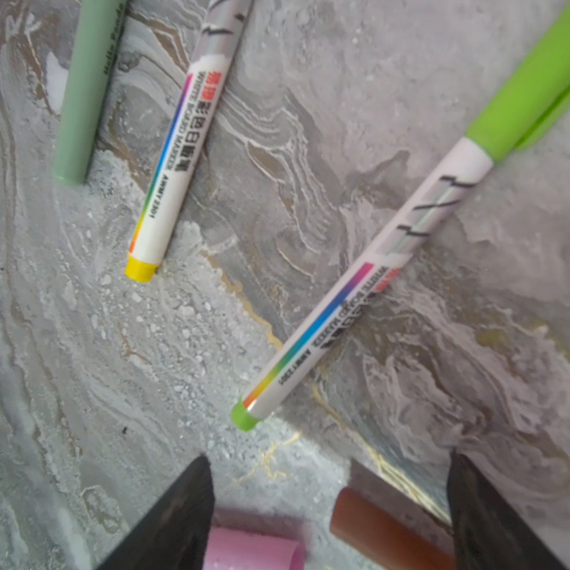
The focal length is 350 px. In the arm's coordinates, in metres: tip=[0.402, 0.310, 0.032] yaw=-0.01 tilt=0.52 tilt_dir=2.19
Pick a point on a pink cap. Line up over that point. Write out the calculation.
Pink cap: pixel (251, 561)
Going straight down, the gripper lands at: (339, 446)
Error right in the picture ≈ -0.026 m
Error up in the picture ≈ -0.034 m
Picture right, in the arm's axes = (cos(yaw), sin(yaw)) = (cos(-0.01), sin(-0.01)) = (1.000, -0.010)
Picture up, in the arm's axes = (-sin(yaw), cos(yaw)) = (0.010, 1.000)
Move = error right · picture right + error up · picture up = -0.026 · (1.000, -0.010) + (-0.034) · (0.010, 1.000) = (-0.026, -0.034) m
Target = tip + move = (0.402, 0.310) + (-0.026, -0.034) = (0.376, 0.276) m
Length of the move = √((-0.026)² + (-0.034)²) = 0.043 m
Lined up to begin with (within 0.02 m)? 0.043 ≥ 0.02, so no
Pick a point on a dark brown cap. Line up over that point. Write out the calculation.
Dark brown cap: pixel (392, 538)
Going straight down, the gripper lands at: (339, 446)
Error right in the picture ≈ 0.017 m
Error up in the picture ≈ -0.021 m
Picture right, in the arm's axes = (cos(yaw), sin(yaw)) = (cos(-0.01), sin(-0.01)) = (1.000, -0.010)
Picture up, in the arm's axes = (-sin(yaw), cos(yaw)) = (0.010, 1.000)
Move = error right · picture right + error up · picture up = 0.017 · (1.000, -0.010) + (-0.021) · (0.010, 1.000) = (0.017, -0.021) m
Target = tip + move = (0.402, 0.310) + (0.017, -0.021) = (0.419, 0.289) m
Length of the move = √(0.017² + (-0.021)²) = 0.027 m
Lined up to begin with (within 0.02 m)? 0.027 ≥ 0.02, so no
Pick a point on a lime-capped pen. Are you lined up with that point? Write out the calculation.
Lime-capped pen: pixel (366, 295)
Going straight down, the gripper lands at: (339, 446)
Error right in the picture ≈ 0.011 m
Error up in the picture ≈ 0.045 m
Picture right, in the arm's axes = (cos(yaw), sin(yaw)) = (cos(-0.01), sin(-0.01)) = (1.000, -0.010)
Picture up, in the arm's axes = (-sin(yaw), cos(yaw)) = (0.010, 1.000)
Move = error right · picture right + error up · picture up = 0.011 · (1.000, -0.010) + 0.045 · (0.010, 1.000) = (0.011, 0.045) m
Target = tip + move = (0.402, 0.310) + (0.011, 0.045) = (0.413, 0.355) m
Length of the move = √(0.011² + 0.045²) = 0.046 m
Lined up (within 0.02 m)? 0.046 ≥ 0.02, so no
